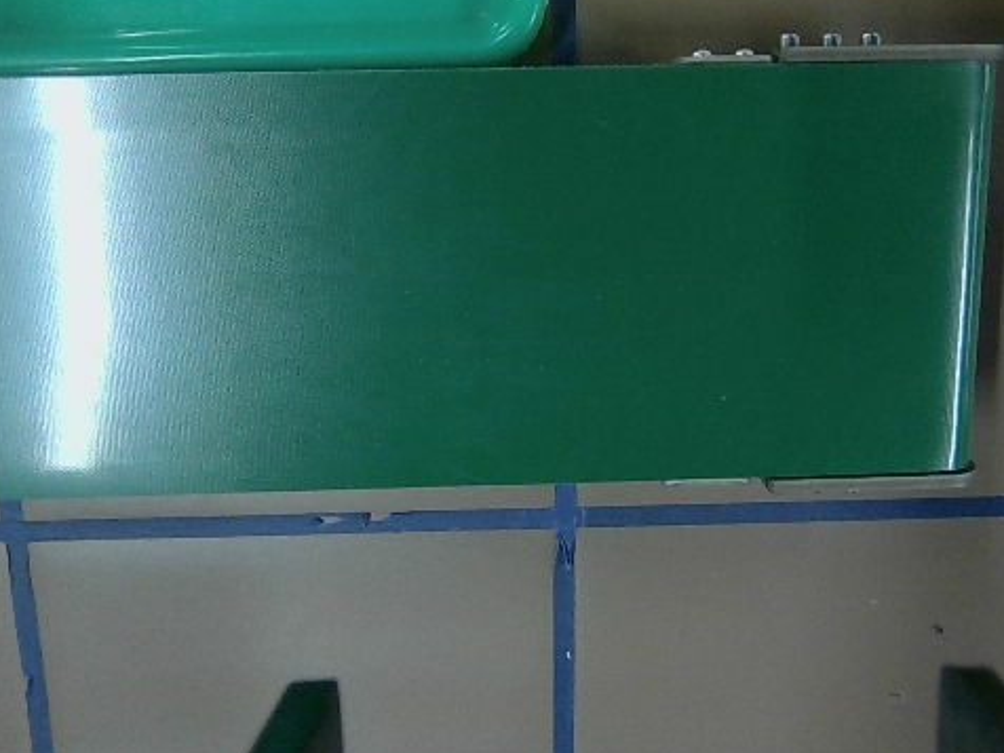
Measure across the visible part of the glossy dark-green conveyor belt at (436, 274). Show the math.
Real size ≈ 14.6 cm
Edges: (432, 73), (442, 484)
Size in pixels = √((442 − 432)² + (484 − 73)²) = 411 px
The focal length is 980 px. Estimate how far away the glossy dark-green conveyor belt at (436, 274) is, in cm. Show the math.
Distance from the camera = focal length × real size ÷ size in pixels = 980 × 14.6 ÷ 411 = 34.8 cm
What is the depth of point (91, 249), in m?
0.341
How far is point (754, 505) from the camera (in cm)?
44.4
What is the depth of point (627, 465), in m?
0.362
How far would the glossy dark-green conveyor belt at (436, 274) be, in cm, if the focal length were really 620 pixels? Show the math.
Distance from the camera = focal length × real size ÷ size in pixels = 620 × 14.6 ÷ 411 = 22.0 cm
